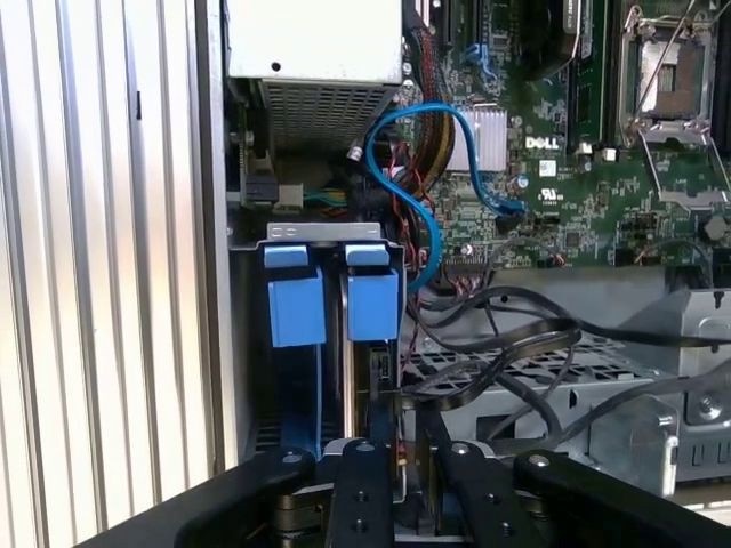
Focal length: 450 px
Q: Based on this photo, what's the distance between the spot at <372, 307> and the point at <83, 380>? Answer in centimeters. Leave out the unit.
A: 24.0
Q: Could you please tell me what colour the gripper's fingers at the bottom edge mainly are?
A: The gripper's fingers are mainly black.
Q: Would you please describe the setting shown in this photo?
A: It shows the inside of an opened computer with its circuit board and wiring exposed.
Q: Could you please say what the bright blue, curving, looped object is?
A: A cable
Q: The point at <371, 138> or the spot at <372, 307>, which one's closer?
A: spot at <372, 307>
